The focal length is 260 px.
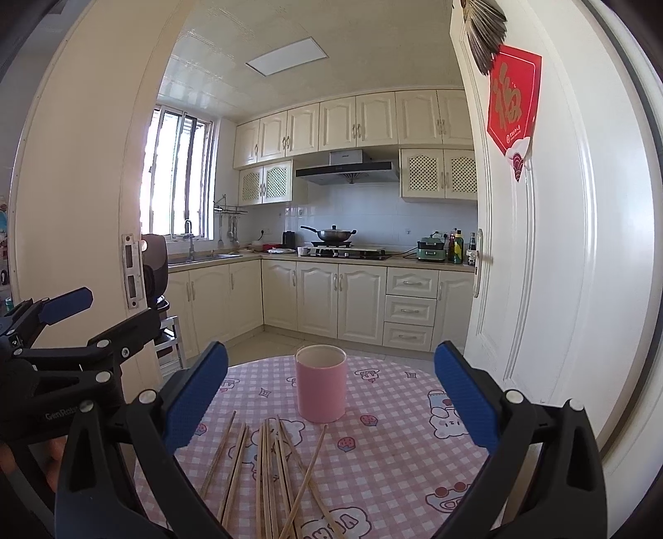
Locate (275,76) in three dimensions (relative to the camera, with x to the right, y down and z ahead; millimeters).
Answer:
(-458, -1614, 1654)

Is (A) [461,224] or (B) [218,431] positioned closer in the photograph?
(B) [218,431]

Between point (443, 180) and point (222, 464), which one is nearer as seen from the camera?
point (222, 464)

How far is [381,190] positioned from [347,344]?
4.858 ft

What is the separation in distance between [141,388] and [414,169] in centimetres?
222.9

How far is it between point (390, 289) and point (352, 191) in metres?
1.12

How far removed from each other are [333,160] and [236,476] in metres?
2.32

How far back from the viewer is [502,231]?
2.034 ft

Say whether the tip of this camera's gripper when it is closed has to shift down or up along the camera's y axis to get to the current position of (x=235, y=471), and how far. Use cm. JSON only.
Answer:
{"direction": "down", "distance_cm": 21.9}

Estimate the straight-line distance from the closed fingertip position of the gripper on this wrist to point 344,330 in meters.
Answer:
2.08

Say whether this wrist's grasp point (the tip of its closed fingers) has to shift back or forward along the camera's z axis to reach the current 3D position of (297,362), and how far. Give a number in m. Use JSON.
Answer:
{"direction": "forward", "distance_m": 0.228}

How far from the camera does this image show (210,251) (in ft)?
7.99

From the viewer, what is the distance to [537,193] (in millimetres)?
395

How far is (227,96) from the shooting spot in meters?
1.89

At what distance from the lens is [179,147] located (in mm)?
2017

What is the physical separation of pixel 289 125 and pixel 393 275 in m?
1.78

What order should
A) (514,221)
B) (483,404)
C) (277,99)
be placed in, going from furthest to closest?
(277,99) > (514,221) > (483,404)

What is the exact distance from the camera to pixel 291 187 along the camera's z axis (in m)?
2.48

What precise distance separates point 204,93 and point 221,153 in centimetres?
76.7

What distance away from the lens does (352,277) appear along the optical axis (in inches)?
80.69

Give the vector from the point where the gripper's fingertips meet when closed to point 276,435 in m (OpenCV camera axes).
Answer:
(-0.081, 0.211, 0.190)

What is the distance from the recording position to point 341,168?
6.811 ft

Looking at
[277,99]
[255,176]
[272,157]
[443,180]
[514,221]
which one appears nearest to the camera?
[514,221]

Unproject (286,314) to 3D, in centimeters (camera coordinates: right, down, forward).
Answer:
(-41.6, 41.7, 237.7)

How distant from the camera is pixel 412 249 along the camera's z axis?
233.1 cm

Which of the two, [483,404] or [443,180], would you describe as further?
[443,180]

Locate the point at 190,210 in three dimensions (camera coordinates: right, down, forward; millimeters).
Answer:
(-1422, -600, 2281)
